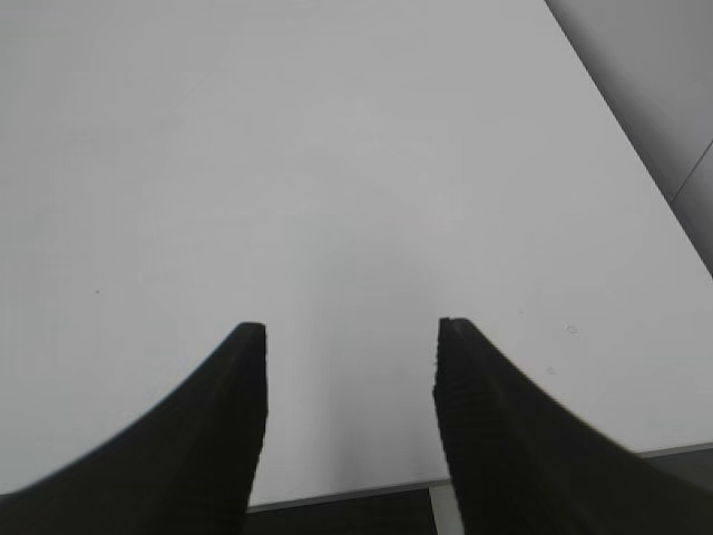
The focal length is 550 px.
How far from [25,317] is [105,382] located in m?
0.08

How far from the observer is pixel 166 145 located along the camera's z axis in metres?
0.49

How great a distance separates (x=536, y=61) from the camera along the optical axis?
55.9 centimetres

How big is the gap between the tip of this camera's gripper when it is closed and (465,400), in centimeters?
3.1

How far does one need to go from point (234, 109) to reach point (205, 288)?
19.6 cm

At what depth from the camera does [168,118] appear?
508 millimetres

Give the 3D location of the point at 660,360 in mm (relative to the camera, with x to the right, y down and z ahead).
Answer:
(202, 76, 370)

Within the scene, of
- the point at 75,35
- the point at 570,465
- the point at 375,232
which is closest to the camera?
the point at 570,465

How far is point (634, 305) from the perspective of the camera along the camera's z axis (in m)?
0.39

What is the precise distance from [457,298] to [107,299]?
9.93 inches

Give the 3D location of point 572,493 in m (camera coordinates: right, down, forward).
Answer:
(0.024, 0.028, 0.062)

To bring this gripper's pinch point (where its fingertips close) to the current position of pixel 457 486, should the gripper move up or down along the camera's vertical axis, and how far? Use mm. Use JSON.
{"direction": "down", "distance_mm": 21}

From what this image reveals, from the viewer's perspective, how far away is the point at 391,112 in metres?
0.52

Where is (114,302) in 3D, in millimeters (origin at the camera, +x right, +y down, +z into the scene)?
(-175, 40, 394)

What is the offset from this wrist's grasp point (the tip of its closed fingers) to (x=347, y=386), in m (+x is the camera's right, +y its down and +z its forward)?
(-0.007, 0.065, 0.237)

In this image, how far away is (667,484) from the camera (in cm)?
6.4

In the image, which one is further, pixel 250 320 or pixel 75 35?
pixel 75 35

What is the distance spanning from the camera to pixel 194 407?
0.274 feet

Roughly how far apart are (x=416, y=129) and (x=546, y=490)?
45.9cm

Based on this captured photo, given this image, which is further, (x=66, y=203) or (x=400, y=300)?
(x=66, y=203)

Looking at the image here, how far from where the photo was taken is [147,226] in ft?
1.43

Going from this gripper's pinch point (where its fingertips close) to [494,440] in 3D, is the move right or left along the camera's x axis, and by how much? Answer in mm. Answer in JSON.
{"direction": "right", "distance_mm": 21}

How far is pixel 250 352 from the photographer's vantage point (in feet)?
0.33

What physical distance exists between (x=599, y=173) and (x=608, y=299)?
12.6cm

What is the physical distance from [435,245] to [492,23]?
308 mm

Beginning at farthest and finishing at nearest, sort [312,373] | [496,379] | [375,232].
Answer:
[375,232] > [312,373] > [496,379]

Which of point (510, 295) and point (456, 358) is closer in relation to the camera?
point (456, 358)
